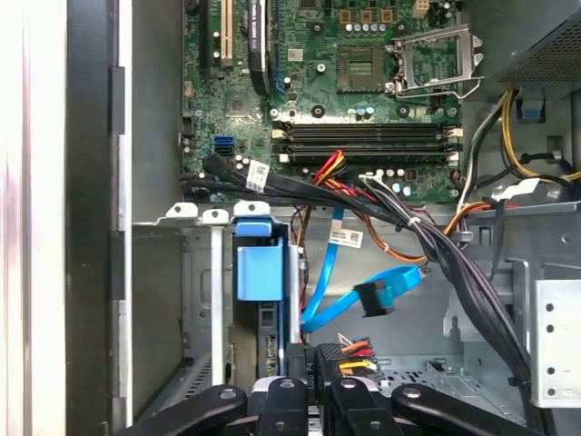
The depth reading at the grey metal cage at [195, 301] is 12.9 inches.
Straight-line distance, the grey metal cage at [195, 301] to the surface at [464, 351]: 9.6 inches.
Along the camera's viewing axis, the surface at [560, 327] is 6.6 inches out.
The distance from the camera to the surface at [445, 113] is 12.4 inches.
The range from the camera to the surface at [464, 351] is 12.4 inches.
